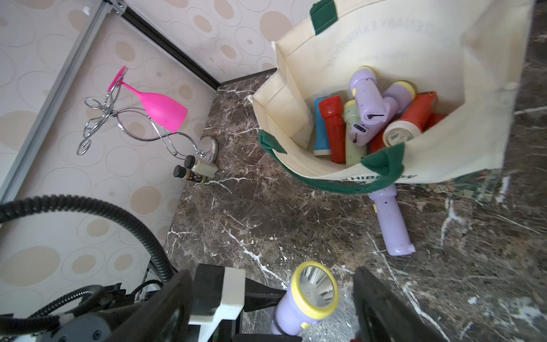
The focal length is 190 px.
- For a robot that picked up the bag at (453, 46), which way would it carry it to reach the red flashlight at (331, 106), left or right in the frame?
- Left
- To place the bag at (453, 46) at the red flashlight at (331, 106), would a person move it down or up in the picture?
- Down
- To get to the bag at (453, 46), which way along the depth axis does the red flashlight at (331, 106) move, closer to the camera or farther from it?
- Closer
